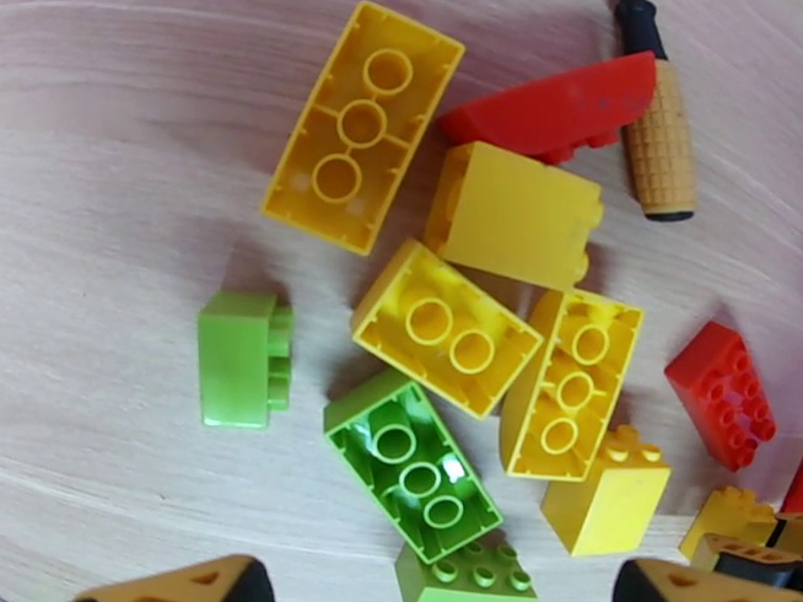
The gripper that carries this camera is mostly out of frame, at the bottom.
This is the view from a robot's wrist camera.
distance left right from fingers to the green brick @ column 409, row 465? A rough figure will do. Left: 0.01 m.
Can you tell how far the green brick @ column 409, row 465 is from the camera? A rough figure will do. 0.16 m.
